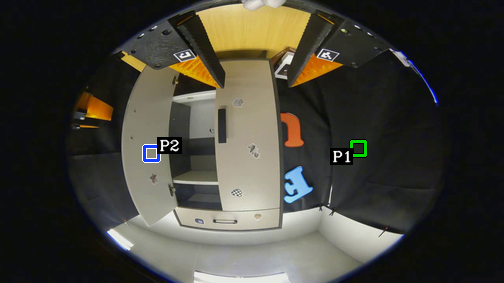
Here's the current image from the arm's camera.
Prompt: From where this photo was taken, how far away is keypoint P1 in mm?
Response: 604

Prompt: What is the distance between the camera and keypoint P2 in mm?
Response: 348

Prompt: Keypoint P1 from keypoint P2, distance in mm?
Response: 1083

